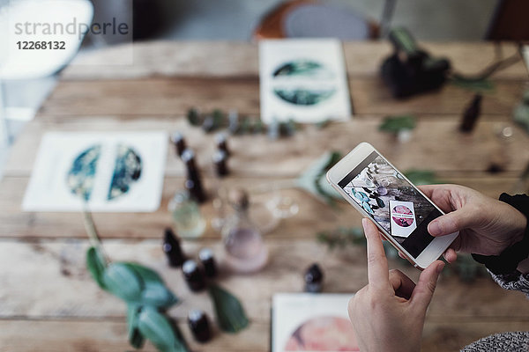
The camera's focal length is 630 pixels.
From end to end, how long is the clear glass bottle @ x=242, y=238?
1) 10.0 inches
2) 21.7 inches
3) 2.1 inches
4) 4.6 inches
4
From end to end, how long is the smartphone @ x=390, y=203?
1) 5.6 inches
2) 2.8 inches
1
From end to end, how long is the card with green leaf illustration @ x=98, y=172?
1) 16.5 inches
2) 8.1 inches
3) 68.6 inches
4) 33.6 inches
2
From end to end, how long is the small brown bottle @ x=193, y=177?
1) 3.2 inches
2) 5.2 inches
1
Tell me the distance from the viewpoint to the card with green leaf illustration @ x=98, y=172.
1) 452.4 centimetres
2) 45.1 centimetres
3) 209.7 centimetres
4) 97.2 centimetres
4
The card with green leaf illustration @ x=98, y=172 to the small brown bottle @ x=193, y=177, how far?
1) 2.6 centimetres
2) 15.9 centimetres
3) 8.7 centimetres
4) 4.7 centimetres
2
